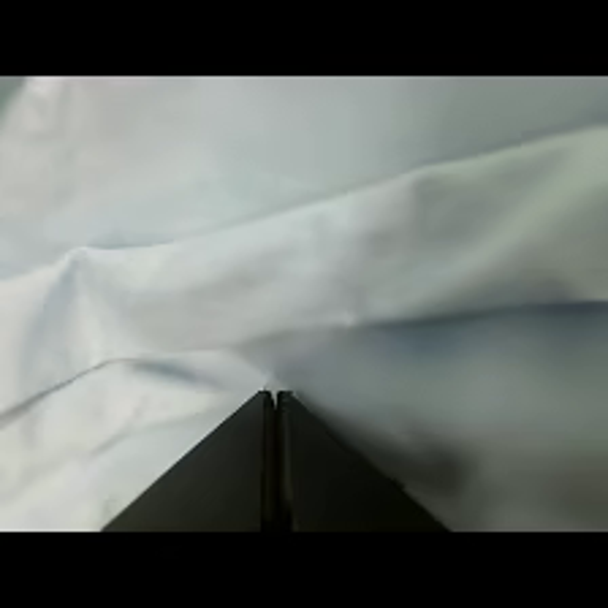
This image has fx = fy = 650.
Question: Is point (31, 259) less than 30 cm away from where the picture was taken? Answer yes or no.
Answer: yes

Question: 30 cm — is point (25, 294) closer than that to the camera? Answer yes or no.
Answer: yes

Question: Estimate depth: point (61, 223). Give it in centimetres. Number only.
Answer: 19.0

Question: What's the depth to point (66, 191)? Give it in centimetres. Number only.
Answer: 19.1

